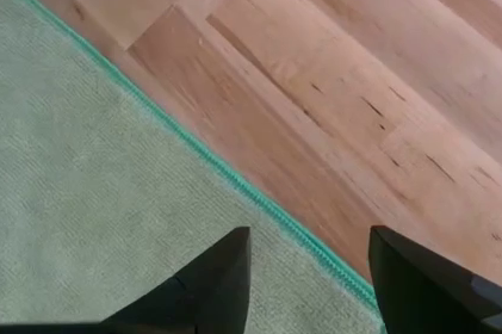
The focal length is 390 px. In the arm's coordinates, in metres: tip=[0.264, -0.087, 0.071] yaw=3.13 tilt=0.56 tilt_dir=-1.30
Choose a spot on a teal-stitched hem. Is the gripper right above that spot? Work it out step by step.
Teal-stitched hem: at (346, 276)
Spot straight below the gripper: (329, 246)
Error right in the picture: about 0.008 m
Error up in the picture: about -0.015 m
Picture right, in the arm's axes = (cos(yaw), sin(yaw)) = (cos(3.13), sin(3.13)) = (-1.000, 0.012)
Picture up, in the arm's axes = (-sin(yaw), cos(yaw)) = (-0.012, -1.000)
Move = error right * picture right + error up * picture up = 0.008 * (-1.000, 0.012) + (-0.015) * (-0.012, -1.000) = (-0.008, 0.015) m
New position = tip + move = (0.264, -0.087) + (-0.008, 0.015) = (0.256, -0.072) m
Length of the move = sqrt((-0.008)^2 + 0.015^2) = 0.017 m
Lined up (within 0.02 m)? 0.017 < 0.02, so yes
